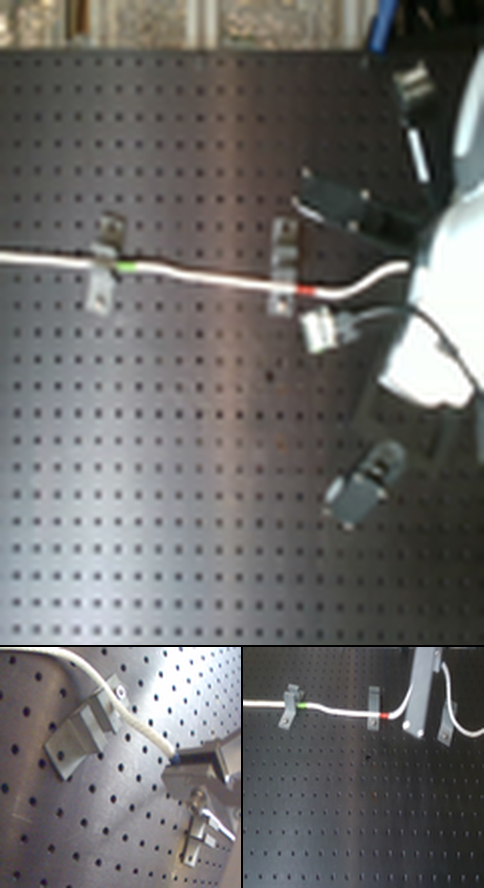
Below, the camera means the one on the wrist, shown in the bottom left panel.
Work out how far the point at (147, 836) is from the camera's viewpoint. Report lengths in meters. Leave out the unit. 0.224
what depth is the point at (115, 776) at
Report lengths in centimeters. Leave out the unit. 20.0
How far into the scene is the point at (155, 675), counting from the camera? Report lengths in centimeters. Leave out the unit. 22.8
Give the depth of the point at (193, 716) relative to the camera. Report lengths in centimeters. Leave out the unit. 26.9
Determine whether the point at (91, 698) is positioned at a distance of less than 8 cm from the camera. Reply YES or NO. NO
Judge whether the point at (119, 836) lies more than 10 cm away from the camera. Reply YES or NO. YES
